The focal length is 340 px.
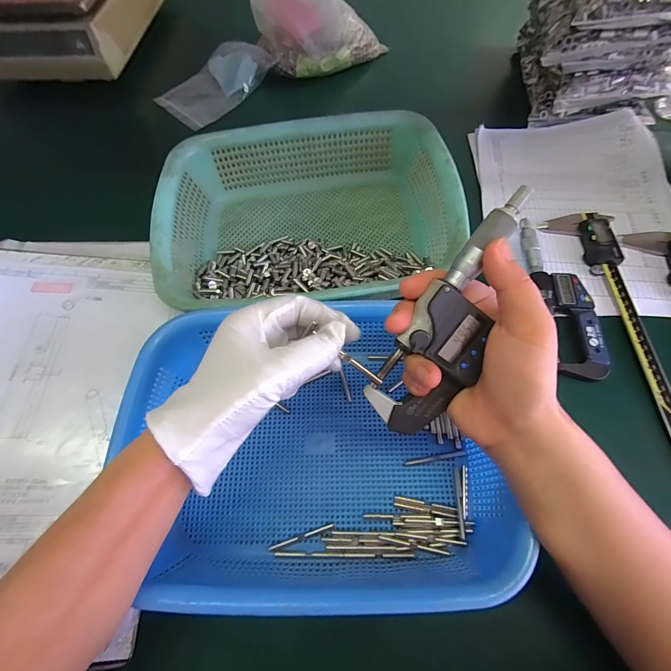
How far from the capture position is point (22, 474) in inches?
10.42

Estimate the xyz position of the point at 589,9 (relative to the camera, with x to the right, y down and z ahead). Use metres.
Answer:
(0.274, -0.351, 0.369)

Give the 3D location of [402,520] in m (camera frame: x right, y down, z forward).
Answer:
(0.054, 0.147, 0.273)

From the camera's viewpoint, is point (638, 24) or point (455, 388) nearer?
point (455, 388)

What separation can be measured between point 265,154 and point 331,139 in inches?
3.13

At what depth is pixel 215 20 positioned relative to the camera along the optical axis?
0.753m

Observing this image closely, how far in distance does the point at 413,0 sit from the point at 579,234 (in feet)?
1.803

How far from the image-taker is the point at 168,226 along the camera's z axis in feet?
1.133

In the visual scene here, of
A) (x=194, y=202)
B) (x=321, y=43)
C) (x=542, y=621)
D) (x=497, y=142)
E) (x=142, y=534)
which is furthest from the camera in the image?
(x=321, y=43)

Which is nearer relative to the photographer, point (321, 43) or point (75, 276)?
point (75, 276)

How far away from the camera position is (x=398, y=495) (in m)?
0.283

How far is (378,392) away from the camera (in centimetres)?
21.8

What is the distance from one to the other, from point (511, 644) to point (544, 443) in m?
0.218

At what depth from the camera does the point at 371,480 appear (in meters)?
0.290

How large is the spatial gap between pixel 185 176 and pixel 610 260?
1.544 ft

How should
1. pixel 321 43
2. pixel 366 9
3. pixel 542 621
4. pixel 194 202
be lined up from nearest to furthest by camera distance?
1. pixel 542 621
2. pixel 194 202
3. pixel 321 43
4. pixel 366 9

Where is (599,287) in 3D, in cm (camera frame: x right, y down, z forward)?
(27.8, -5.0, 36.1)

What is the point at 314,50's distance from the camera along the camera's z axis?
0.524 m

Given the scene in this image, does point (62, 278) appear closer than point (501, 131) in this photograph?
Yes

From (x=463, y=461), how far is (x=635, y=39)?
50.2 centimetres

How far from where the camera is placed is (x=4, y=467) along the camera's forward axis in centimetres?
26.4

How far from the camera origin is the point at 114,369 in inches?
12.37

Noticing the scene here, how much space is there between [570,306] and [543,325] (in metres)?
0.208
